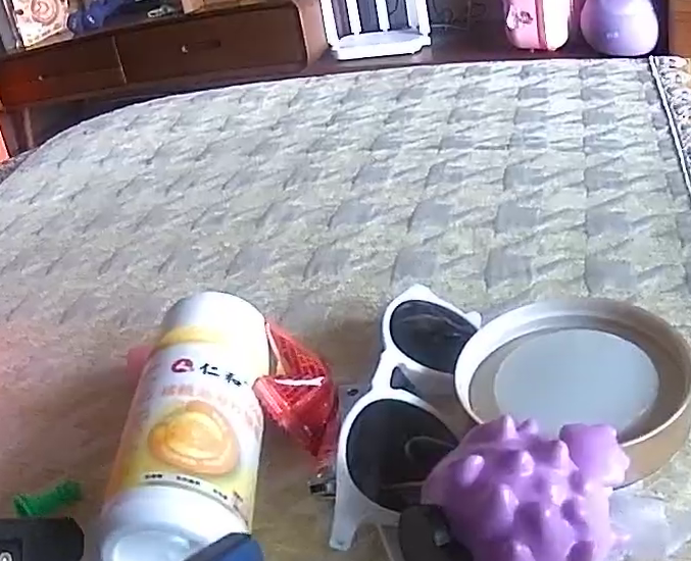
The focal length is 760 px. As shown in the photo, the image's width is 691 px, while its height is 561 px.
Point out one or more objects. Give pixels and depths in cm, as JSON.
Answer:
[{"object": "red packet", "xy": [297, 389], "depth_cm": 25.8}, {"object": "purple spiky toy", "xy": [527, 512], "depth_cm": 16.3}, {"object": "round metal lid", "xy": [578, 384], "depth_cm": 22.9}]

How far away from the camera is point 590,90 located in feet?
1.629

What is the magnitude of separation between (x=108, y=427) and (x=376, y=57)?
1631 millimetres

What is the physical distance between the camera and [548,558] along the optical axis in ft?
0.519

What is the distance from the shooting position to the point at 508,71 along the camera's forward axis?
55.2 cm

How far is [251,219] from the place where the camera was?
422 millimetres

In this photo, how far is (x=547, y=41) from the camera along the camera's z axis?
61.46 inches

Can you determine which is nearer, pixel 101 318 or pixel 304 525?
pixel 304 525

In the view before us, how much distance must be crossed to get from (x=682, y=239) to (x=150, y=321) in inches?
9.81

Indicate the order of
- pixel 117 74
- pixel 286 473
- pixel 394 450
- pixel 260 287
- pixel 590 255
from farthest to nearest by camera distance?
pixel 117 74 → pixel 260 287 → pixel 590 255 → pixel 286 473 → pixel 394 450

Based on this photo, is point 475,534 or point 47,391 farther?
point 47,391

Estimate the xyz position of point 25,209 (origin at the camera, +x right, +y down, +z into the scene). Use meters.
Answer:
(-0.238, -0.056, 0.526)

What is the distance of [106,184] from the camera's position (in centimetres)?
52.6

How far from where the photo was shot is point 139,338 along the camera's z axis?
0.345 m

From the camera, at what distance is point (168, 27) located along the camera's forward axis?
188.7cm

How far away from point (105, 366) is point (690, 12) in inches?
56.60

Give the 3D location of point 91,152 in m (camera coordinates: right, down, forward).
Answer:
(-0.200, -0.102, 0.568)

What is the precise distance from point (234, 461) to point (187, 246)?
21.8 centimetres
